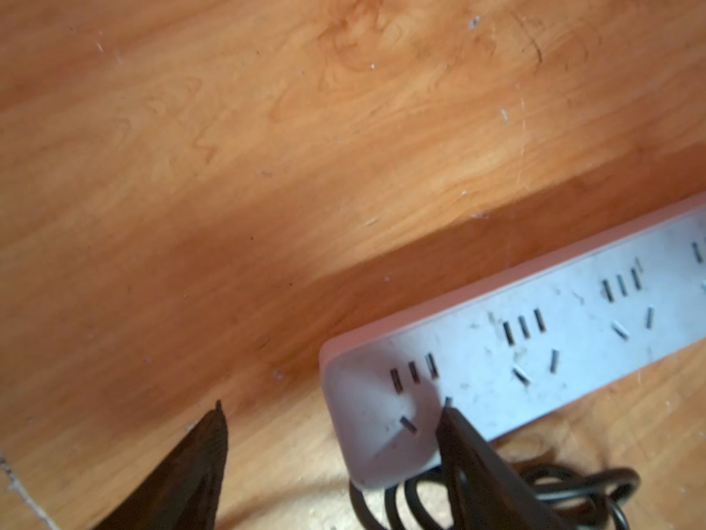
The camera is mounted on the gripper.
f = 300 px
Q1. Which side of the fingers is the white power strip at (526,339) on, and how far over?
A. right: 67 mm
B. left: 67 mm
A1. A

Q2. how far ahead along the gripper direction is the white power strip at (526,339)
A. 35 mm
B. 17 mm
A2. B

